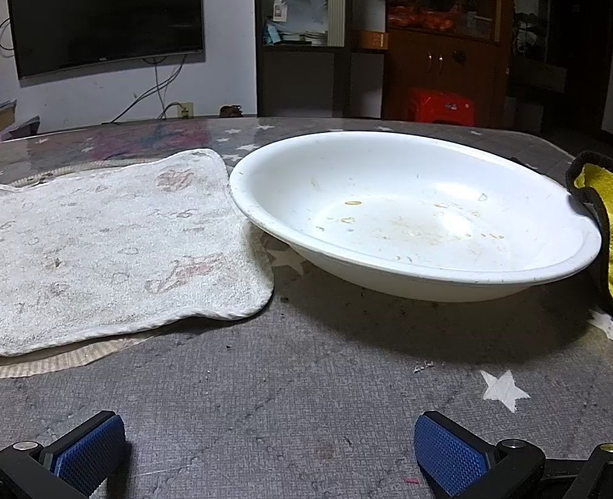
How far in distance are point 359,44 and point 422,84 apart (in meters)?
0.45

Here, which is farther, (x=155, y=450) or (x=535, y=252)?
(x=535, y=252)

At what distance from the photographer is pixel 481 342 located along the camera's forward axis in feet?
0.68

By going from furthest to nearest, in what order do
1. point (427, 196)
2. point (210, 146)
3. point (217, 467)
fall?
1. point (210, 146)
2. point (427, 196)
3. point (217, 467)

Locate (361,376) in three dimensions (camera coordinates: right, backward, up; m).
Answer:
(0.023, -0.183, -0.052)

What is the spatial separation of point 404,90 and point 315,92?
465 millimetres

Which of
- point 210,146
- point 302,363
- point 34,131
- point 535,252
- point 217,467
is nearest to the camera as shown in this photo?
point 217,467

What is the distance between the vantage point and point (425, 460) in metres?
0.13

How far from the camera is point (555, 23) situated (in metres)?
3.66

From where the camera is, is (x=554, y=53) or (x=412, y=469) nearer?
(x=412, y=469)

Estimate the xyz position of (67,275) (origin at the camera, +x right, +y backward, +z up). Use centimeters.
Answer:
(-14.3, -24.5, -1.3)

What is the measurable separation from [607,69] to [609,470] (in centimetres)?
539.9

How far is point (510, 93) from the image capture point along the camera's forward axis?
3.66 meters

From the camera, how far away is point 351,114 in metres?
2.31

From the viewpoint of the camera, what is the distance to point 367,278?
204 millimetres

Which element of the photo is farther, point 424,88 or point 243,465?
point 424,88

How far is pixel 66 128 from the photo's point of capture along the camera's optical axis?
224.2 cm

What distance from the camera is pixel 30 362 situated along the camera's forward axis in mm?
176

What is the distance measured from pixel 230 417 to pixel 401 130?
0.49 m

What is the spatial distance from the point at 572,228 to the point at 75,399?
27.9cm

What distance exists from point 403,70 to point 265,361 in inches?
91.62

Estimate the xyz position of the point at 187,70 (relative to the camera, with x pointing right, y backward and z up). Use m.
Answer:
(-0.601, -2.190, 0.954)

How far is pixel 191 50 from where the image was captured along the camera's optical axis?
2120mm
